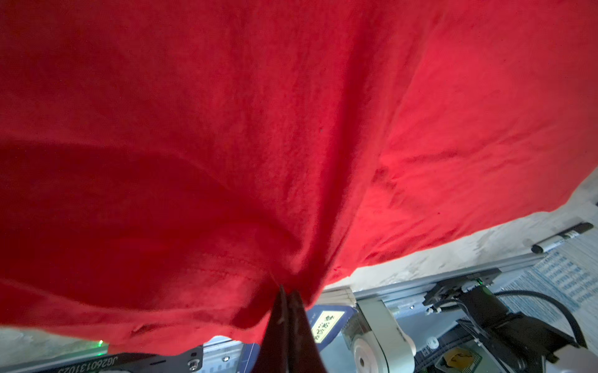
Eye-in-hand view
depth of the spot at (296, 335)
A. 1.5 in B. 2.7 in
B.
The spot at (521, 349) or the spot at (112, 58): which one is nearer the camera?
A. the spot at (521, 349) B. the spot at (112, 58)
B.
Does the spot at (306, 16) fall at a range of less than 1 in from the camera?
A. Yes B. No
B.
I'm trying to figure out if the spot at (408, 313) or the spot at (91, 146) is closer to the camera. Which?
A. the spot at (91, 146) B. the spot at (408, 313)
A.
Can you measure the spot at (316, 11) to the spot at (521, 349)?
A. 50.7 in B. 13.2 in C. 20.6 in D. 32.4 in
C.
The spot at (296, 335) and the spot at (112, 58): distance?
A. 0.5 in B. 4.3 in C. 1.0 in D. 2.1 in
B.
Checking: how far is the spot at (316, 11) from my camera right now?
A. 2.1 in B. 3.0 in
B.
